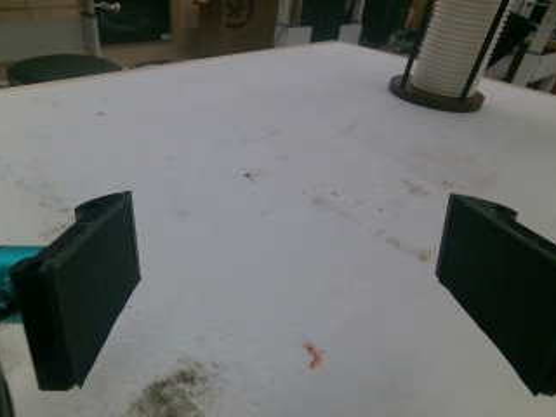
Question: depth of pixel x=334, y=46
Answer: ~26.1 inches

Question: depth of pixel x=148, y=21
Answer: ~93.7 inches

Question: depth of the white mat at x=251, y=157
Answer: ~11.0 inches

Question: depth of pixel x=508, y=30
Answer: ~93.7 inches

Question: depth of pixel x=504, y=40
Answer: ~95.3 inches

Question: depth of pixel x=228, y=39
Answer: ~90.4 inches

